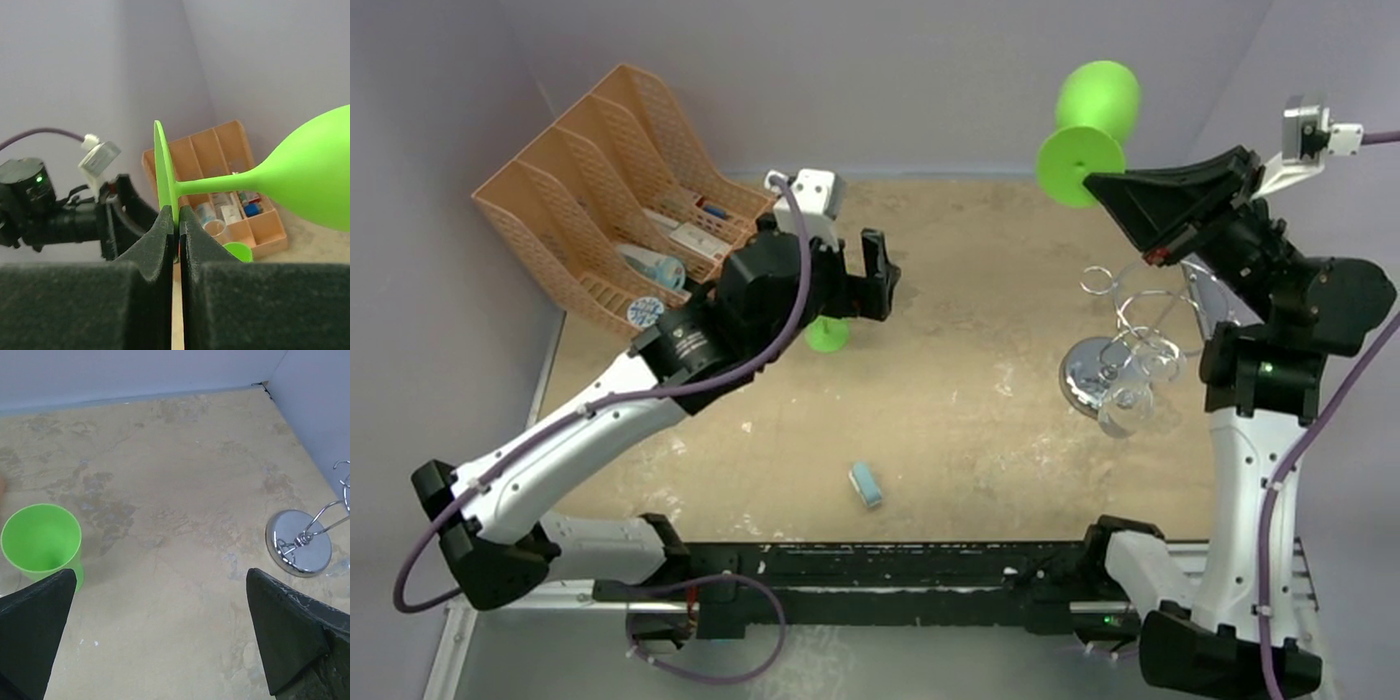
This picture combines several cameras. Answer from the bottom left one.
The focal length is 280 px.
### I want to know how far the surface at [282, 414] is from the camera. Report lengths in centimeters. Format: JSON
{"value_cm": 82.8}

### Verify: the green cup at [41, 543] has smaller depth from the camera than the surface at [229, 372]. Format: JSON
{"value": true}

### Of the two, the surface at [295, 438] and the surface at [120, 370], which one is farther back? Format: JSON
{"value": "surface at [295, 438]"}

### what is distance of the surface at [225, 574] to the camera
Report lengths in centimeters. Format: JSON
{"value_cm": 52.8}

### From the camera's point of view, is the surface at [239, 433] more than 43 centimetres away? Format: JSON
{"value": true}

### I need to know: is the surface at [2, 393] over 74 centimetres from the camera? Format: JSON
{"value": false}

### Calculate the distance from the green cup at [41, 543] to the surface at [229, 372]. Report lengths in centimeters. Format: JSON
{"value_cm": 65.5}

